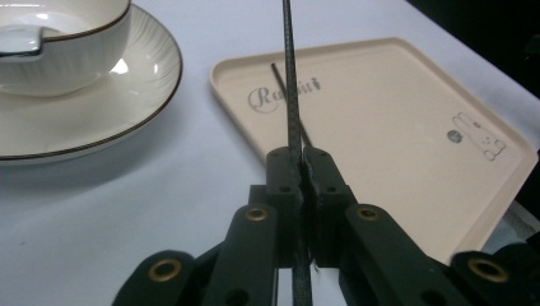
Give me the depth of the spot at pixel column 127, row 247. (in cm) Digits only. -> 15.8
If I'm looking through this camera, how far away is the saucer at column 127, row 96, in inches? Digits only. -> 8.3
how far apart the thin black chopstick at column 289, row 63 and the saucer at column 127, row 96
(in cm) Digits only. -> 13.4
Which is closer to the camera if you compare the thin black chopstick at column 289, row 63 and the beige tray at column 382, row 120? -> thin black chopstick
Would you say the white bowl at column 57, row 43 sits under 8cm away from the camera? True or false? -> false
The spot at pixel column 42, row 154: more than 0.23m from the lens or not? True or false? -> false
